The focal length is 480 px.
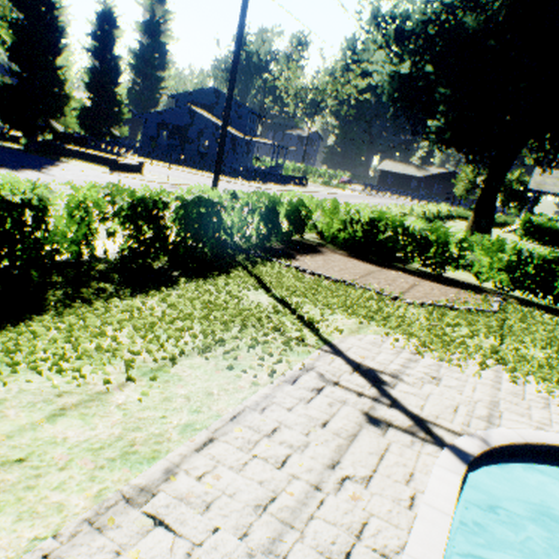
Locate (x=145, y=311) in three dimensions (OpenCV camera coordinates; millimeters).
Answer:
(-2458, 593, 8526)

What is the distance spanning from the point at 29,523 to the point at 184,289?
6.67 meters

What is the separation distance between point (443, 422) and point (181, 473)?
3.98 meters

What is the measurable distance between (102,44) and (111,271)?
2057 inches

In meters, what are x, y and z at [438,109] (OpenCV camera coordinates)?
(10.08, -10.86, 32.02)

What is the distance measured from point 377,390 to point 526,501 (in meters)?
2.64

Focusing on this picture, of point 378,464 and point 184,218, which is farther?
point 184,218

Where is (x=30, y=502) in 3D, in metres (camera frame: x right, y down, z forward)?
(-2.09, 1.87, 3.79)

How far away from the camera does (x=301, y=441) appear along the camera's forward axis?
5590mm

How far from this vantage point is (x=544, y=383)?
30.4 ft

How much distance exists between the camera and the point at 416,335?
34.1 feet

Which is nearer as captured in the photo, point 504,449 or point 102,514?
point 102,514

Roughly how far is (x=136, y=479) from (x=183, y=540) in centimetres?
82

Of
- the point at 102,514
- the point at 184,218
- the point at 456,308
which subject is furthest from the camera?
the point at 456,308

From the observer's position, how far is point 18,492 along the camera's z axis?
3.86m

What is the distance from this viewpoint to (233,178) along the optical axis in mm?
47933

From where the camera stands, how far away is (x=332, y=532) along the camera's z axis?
4.29 meters

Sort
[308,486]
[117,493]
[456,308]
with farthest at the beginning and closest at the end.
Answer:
1. [456,308]
2. [308,486]
3. [117,493]

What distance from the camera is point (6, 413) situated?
484 cm

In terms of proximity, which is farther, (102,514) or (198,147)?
(198,147)

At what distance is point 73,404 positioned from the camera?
5270 millimetres

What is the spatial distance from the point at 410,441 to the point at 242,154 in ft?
209

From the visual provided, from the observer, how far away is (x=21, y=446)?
4409 mm
